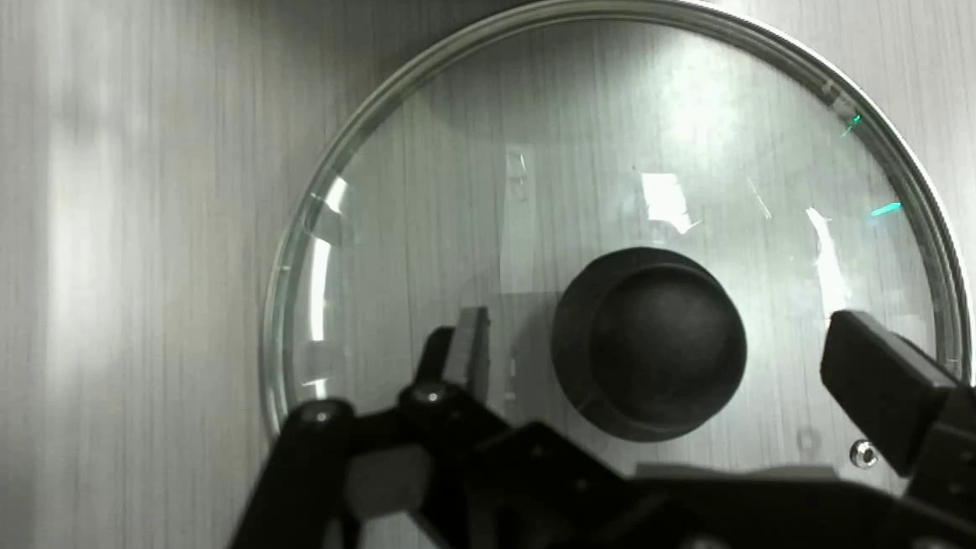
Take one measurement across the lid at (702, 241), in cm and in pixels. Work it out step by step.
Actual span ≈ 24.7 cm
Edge pixels: (309, 189), (960, 275)
Apparent span = √((960 - 309)² + (275 - 189)²) = 657 px
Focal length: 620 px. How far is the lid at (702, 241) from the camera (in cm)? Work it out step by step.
Distance from the camera = focal length · actual span / apparent span = 620 · 24.7 / 657 = 23.3 cm
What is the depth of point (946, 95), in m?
0.24
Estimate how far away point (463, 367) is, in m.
0.13
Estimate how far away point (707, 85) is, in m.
0.24
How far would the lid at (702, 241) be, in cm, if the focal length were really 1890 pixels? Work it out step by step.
Distance from the camera = focal length · actual span / apparent span = 1890 · 24.7 / 657 = 71.1 cm
